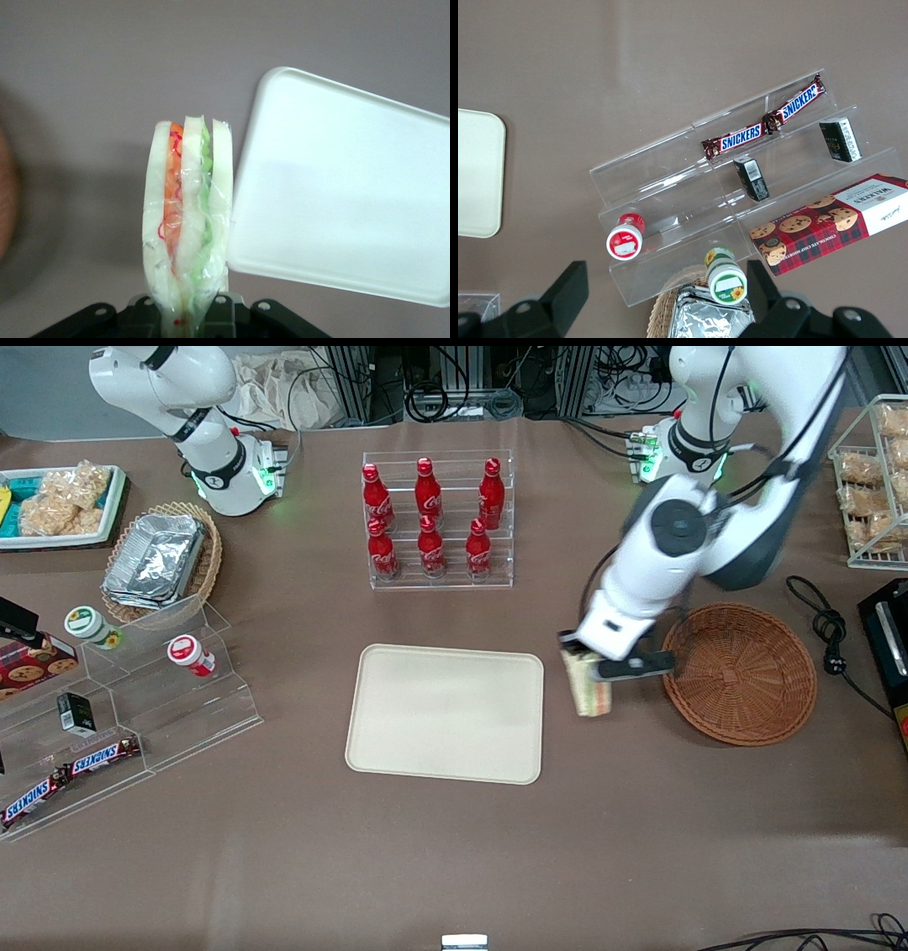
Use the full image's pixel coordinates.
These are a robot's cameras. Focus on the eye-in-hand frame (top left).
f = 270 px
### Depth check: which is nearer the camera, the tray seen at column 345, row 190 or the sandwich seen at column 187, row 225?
Of the tray seen at column 345, row 190 and the sandwich seen at column 187, row 225, the one in front from the camera's view is the sandwich.

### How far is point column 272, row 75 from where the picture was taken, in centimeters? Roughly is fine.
Point column 272, row 75 is at a depth of 34 centimeters.

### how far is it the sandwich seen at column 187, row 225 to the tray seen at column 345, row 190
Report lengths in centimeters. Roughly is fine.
In the real scene, the sandwich seen at column 187, row 225 and the tray seen at column 345, row 190 are separated by 30 centimeters, point to point.

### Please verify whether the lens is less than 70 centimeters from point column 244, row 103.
yes

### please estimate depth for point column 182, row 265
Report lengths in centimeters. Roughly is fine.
Point column 182, row 265 lies at roughly 12 centimeters from the camera.

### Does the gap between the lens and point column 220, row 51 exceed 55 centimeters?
no

